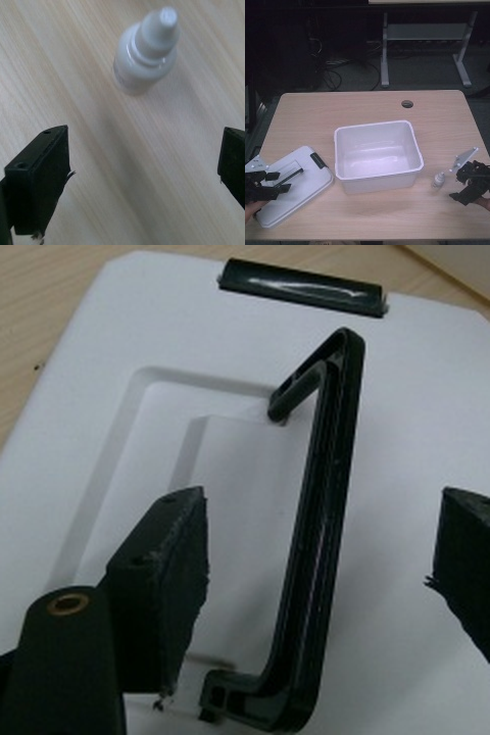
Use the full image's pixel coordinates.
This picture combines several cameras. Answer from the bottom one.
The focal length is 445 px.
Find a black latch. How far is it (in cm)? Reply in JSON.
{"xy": [302, 286], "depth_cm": 18.3}
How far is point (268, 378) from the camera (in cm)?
16.7
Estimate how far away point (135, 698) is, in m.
0.12
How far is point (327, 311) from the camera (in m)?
0.18
